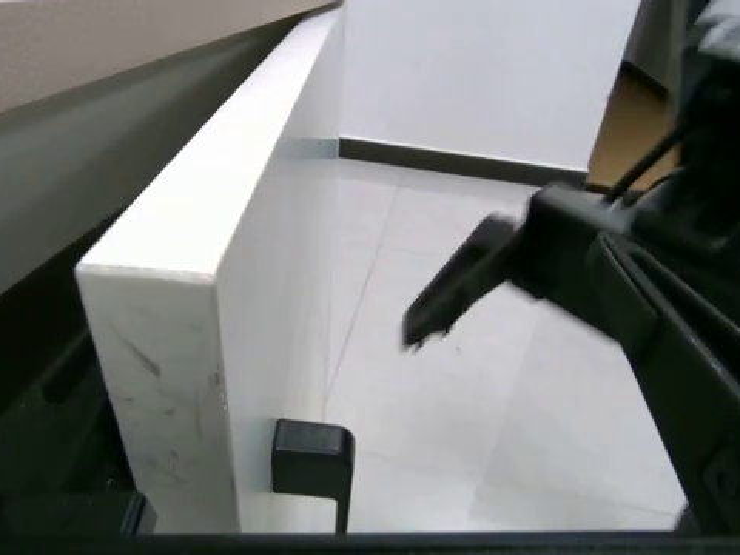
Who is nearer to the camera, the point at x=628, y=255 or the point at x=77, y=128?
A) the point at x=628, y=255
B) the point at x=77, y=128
A) the point at x=628, y=255
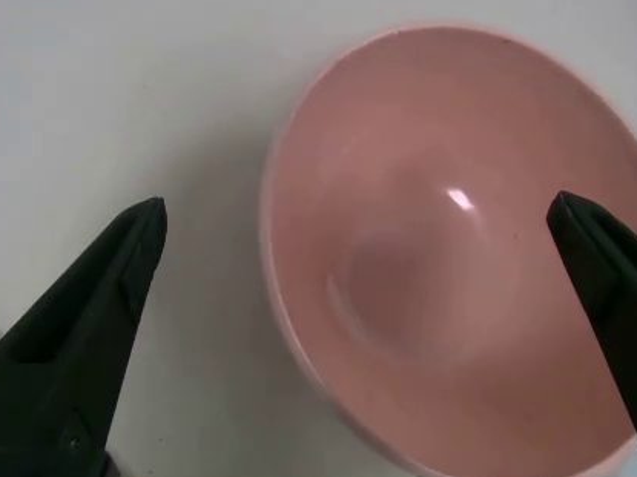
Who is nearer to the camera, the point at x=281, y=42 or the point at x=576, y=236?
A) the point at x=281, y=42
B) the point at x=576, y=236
B) the point at x=576, y=236
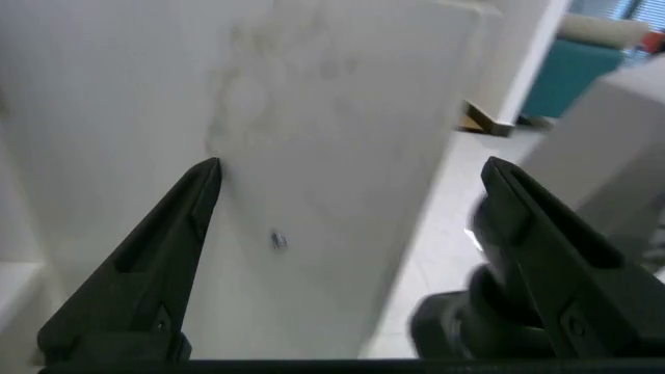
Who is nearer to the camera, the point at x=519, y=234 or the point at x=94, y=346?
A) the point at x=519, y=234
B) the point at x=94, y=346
B) the point at x=94, y=346
